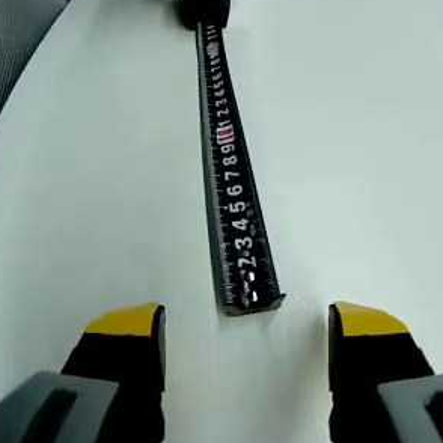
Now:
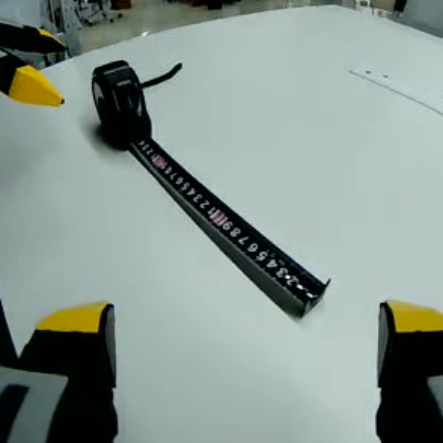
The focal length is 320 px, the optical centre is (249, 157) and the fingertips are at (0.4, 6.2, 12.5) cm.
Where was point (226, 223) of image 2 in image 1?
[228, 145]
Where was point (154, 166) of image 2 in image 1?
[205, 53]
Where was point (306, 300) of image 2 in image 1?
[242, 304]
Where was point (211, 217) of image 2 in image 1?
[218, 130]
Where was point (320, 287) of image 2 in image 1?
[270, 297]
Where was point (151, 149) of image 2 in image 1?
[214, 35]
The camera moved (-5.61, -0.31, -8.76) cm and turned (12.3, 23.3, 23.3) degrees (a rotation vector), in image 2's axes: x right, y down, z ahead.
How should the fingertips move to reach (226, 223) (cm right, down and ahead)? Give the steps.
Same point in image 1: (228, 145)
Lens distortion: small
Corrected for the turn = (228, 145) rotated by (-12.3, -23.3, -23.3) degrees = (99, 256)
Shift in x = 99 - 226 = -127 px
Pixels from centre = 99 - 249 = -150 px
Depth = (focal length * move right - pixels from centre * move ahead) / shift = (320 * (-5.61) - (-150) * (-8.76)) / (-127) = (-1795.2 - 1314) / (-127) = -3109.2 / (-127) = 24.5 cm
Right of the camera ≈ -1.7 cm
Down from the camera ≈ 5.2 cm
From the fingertips = (right, down, depth) - fingertips = (-1.7, 5.2, 24.5) - (0.4, 6.2, 12.5) = (-2.1, -1.0, 12.0) cm
Between the fingers? no
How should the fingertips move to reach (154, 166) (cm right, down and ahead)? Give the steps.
Same point in image 1: (205, 53)
Lens distortion: small
Corrected for the turn = (205, 53) rotated by (-12.3, -23.3, -23.3) degrees = (33, 170)
Shift in x = 33 - 154 = -121 px
Pixels from centre = 33 - 249 = -216 px
Depth = (focal length * move right - pixels from centre * move ahead) / shift = (320 * (-5.61) - (-216) * (-8.76)) / (-121) = (-1795.2 - 1892.16) / (-121) = -3687.36 / (-121) = 30.5 cm
Right of the camera ≈ -9.3 cm
Down from the camera ≈ 0.9 cm
From the fingertips = (right, down, depth) - fingertips = (-9.3, 0.9, 30.5) - (0.4, 6.2, 12.5) = (-9.7, -5.3, 18.0) cm
Between the fingers? no
